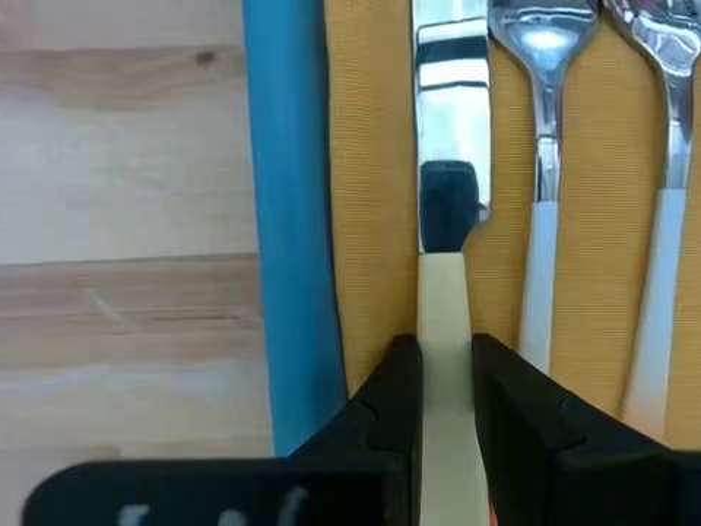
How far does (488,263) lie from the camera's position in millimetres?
108

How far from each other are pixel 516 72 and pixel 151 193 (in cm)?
9.0

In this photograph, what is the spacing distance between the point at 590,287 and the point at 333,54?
0.264ft

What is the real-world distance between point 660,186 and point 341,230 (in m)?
0.08

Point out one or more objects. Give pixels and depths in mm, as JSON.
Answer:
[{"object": "knife", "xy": [450, 117], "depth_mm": 105}, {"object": "spoon", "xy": [546, 146], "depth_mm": 107}, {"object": "fork", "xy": [671, 146], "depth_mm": 106}]

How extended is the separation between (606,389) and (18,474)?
0.488 ft

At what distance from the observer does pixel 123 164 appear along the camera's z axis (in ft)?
0.38

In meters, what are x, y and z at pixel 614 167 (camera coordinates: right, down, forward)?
(0.063, -0.023, 0.107)

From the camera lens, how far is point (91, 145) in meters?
0.12

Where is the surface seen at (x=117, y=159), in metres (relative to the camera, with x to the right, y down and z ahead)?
(-0.054, -0.024, 0.115)

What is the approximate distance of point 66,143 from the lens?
0.378 ft

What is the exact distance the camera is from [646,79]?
0.347 ft

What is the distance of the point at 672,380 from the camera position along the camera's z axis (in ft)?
0.36

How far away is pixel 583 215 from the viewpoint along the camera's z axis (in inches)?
4.26

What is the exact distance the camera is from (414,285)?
0.353 ft
